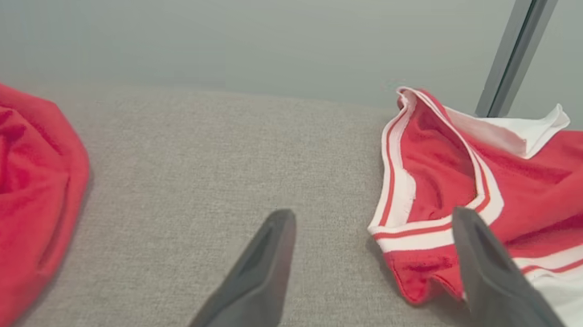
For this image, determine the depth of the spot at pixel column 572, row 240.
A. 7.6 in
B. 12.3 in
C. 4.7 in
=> A
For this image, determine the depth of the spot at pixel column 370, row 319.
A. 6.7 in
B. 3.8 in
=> A
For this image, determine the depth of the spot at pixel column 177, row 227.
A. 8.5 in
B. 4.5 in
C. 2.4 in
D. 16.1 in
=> A
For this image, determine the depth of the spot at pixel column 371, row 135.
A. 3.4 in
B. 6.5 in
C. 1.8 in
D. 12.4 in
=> D
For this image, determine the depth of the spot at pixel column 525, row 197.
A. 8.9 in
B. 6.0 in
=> A
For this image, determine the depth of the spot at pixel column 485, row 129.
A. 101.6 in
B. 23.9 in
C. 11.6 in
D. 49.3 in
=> C
